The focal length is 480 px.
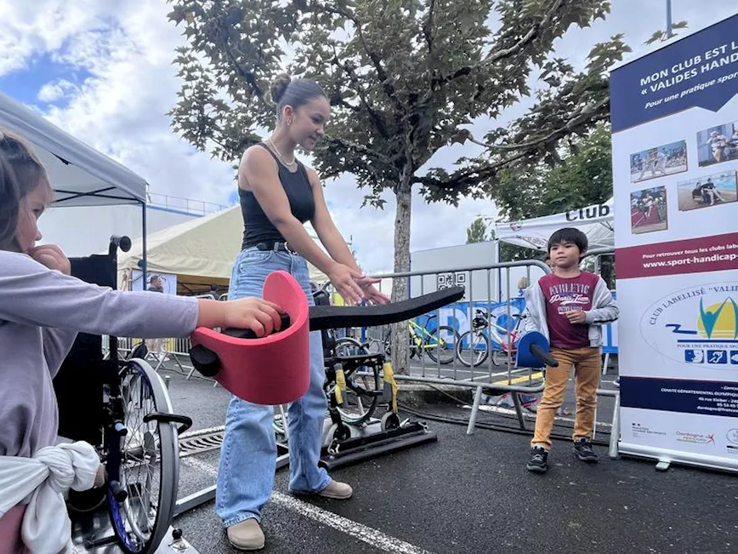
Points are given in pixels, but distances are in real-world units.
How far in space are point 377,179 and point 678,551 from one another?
531cm

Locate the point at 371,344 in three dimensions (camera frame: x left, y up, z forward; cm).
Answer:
(0, -68, 477)

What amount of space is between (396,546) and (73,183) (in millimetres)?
4971

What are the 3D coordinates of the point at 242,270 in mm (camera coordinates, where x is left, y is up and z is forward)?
(567, 26, 2082)

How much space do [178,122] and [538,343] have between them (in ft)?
18.4

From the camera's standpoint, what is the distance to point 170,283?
10356 millimetres

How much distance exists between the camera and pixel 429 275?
4.99m

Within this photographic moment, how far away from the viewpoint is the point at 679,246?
3412mm

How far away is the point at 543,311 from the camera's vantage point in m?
3.50

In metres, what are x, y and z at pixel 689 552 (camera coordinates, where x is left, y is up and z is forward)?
(-1.29, -1.13, 2.05)

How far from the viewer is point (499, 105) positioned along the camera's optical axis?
6489 mm

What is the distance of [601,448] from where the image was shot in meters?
3.65

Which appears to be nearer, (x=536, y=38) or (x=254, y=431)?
(x=254, y=431)

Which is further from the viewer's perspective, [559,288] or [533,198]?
[533,198]

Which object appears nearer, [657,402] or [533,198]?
[657,402]

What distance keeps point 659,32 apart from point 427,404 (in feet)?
15.3

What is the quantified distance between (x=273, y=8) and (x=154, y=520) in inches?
220

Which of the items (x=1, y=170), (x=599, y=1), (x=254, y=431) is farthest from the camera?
(x=599, y=1)

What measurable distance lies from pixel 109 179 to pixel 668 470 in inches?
183

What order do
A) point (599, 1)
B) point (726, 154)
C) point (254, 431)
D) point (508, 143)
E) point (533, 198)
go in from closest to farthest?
point (254, 431)
point (726, 154)
point (599, 1)
point (508, 143)
point (533, 198)

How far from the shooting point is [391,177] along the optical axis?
6401 millimetres

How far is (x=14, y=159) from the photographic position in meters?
0.86

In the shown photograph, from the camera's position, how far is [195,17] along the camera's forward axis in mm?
5553
